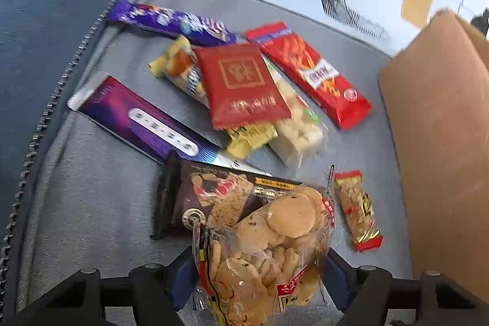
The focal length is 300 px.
Going straight from the grey table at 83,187 to the purple box at 139,119 covers 60 millimetres.
Comparing the dark brown cracker pack with the yellow wrapper at 187,75, the object at greater depth is the yellow wrapper.
The distance between the lens and the purple wrapper at 171,22 is 226 millimetres.
Comparing the small red-ended snack bar with the grey table, the nearer to the camera is the grey table.
